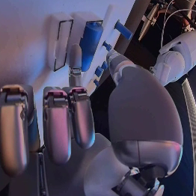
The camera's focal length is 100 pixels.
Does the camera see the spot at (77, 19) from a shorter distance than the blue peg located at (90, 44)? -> yes
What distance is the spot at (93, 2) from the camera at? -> The distance between the lens and the spot at (93, 2) is 10.8 cm.
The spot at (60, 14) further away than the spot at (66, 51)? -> no
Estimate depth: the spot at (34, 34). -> The depth of the spot at (34, 34) is 7.3 cm.
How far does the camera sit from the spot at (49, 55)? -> The distance between the lens and the spot at (49, 55) is 10.3 cm.
